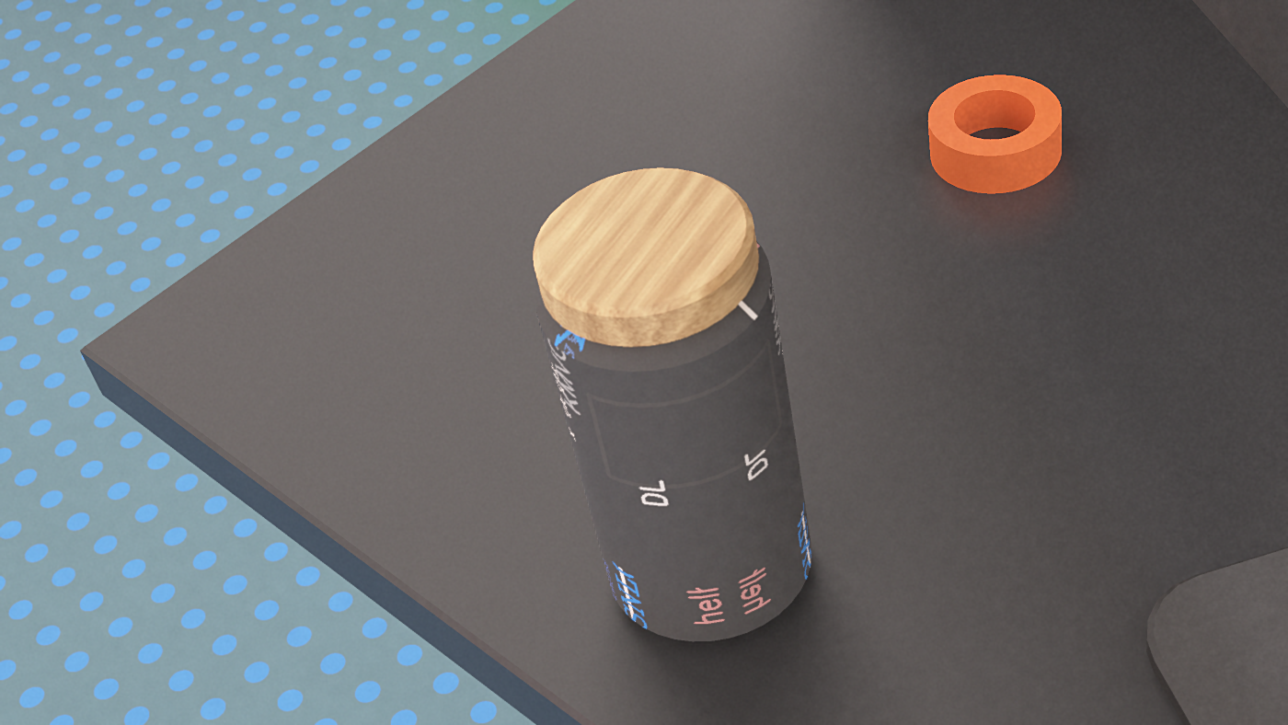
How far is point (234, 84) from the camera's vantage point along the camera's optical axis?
2.57 metres

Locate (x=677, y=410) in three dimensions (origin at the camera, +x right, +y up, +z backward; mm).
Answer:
(9, -14, -528)

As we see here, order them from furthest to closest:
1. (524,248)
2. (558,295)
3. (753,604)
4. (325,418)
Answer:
(524,248) → (325,418) → (753,604) → (558,295)

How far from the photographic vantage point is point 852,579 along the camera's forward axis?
61.8 centimetres

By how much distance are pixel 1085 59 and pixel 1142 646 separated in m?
0.31

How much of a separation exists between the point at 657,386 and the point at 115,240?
6.449 ft

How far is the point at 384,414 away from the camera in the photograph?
0.71 meters

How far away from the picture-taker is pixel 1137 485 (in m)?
0.63

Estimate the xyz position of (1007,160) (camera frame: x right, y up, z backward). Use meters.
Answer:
(0.142, 0.079, -0.731)

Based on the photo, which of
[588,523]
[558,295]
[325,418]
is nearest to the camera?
[558,295]

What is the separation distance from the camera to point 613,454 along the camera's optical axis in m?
0.55

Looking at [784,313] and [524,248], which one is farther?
[524,248]

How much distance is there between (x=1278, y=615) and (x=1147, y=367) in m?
0.12

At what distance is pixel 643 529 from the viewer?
22.34 inches

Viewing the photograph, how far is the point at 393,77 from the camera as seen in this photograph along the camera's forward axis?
2.52m

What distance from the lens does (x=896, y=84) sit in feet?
2.64

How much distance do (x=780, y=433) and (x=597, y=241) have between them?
8.5cm

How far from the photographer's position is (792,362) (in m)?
0.69

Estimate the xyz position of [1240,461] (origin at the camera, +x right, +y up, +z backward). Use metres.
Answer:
(0.199, -0.033, -0.627)

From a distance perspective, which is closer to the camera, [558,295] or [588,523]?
[558,295]

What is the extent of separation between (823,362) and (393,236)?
0.660ft

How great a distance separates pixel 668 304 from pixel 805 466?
0.546ft

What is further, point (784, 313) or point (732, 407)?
point (784, 313)
